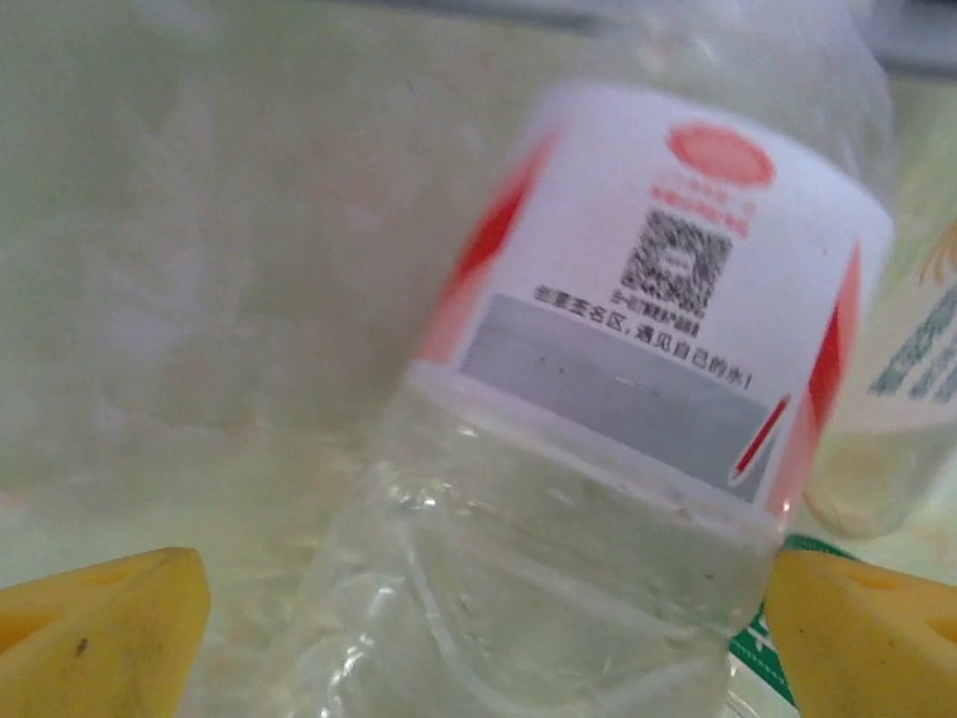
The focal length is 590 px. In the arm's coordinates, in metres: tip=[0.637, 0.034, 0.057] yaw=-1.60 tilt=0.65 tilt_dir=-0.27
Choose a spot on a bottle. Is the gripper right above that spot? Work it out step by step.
Bottle: at (891, 434)
Going straight down, the gripper lands at: (458, 513)
Gap right in the image ≈ 0.112 m
Gap up in the image ≈ 0.018 m
Image right, in the arm's axes = (cos(yaw), sin(yaw)) = (cos(-1.60), sin(-1.60)) = (-0.029, -1.000)
Image up, in the arm's axes = (-sin(yaw), cos(yaw)) = (1.000, -0.029)
Move = gap right · image right + gap up · image up = 0.112 · (-0.029, -1.000) + 0.018 · (1.000, -0.029) = (0.015, -0.113) m
Target = tip + move = (0.637, 0.034) + (0.015, -0.113) = (0.652, -0.079) m
Distance to move = √(0.015² + (-0.113)²) = 0.114 m
Lined up (within 0.02 m)? 0.114 ≥ 0.02, so no
